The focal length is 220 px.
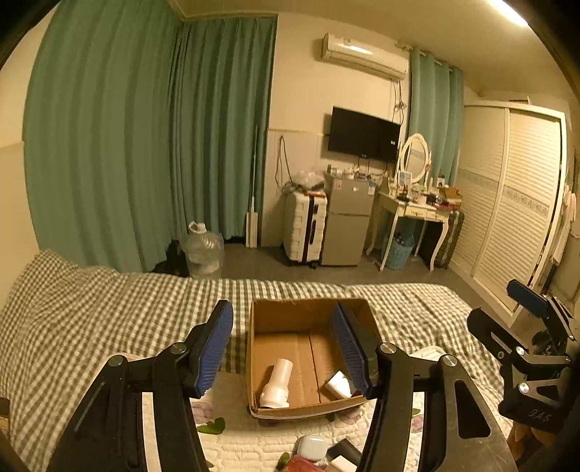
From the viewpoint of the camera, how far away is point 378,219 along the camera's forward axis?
2.042 meters

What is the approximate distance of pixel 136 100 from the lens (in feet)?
3.277

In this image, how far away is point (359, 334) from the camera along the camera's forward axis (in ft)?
0.266

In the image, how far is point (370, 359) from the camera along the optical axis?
6.7 cm

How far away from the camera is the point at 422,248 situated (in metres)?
2.191

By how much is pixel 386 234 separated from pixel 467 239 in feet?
3.366

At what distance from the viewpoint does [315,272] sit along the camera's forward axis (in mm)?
1872

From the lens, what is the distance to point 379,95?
1628mm

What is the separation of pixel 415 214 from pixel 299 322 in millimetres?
1779

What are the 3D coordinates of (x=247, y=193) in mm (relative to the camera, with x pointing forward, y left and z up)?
(2062, 318, 512)

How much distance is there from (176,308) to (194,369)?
0.439 metres

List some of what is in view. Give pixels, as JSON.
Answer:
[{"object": "bed", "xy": [91, 312]}]

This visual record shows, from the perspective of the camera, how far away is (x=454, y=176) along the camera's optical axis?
190.4cm

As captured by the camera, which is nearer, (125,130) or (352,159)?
(125,130)

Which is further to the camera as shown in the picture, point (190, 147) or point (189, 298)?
point (190, 147)

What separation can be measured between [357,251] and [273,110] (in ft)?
4.823

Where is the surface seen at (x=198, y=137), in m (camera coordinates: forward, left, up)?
(1.772, 0.758, 1.016)

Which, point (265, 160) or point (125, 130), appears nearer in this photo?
point (125, 130)
